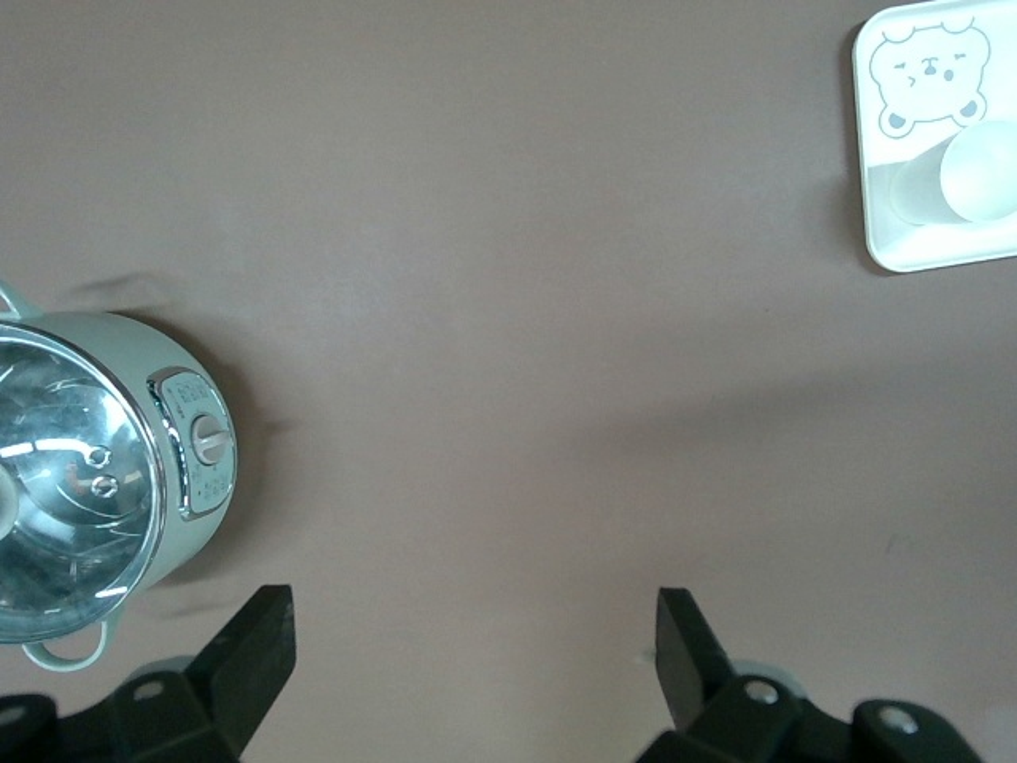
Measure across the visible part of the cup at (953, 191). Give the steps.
Actual size ~ 6.5 cm
Endpoints: (953, 135), (953, 223)
Size in pixels = 223 - 135 = 88 px
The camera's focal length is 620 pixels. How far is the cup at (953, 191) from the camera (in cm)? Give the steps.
Depth = focal length * actual size / size in pixels = 620 * 6.5 / 88 = 45.8 cm
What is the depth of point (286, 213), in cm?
54.9
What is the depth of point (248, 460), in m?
0.58
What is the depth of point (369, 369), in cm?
56.7
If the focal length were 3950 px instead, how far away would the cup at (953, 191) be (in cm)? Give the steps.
Depth = focal length * actual size / size in pixels = 3950 * 6.5 / 88 = 291.8 cm
